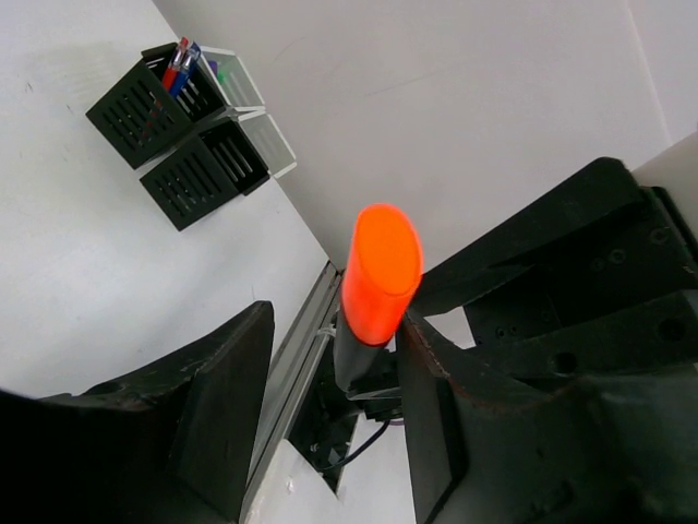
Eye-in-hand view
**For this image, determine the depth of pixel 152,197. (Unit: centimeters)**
49.7

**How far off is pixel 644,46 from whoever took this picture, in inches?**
21.5

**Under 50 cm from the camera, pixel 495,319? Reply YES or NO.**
YES

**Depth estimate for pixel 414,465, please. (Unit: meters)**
0.100

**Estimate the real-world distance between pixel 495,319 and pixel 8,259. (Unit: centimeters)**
38.1

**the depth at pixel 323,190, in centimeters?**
78.3

